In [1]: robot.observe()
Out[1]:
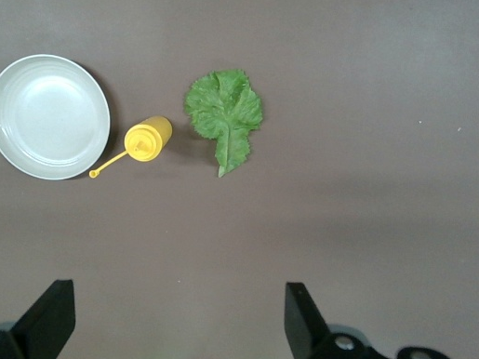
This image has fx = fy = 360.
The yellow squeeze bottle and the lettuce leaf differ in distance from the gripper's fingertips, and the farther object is the lettuce leaf.
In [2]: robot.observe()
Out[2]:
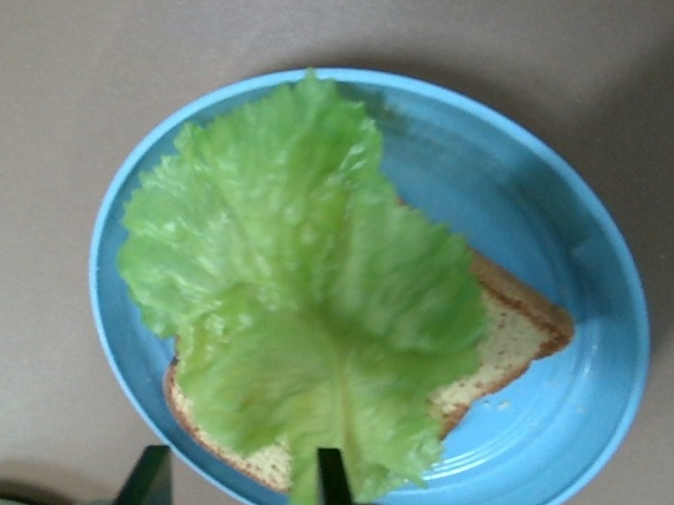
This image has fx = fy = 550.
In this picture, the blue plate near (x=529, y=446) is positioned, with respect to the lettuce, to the right.
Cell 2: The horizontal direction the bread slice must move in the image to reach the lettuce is left.
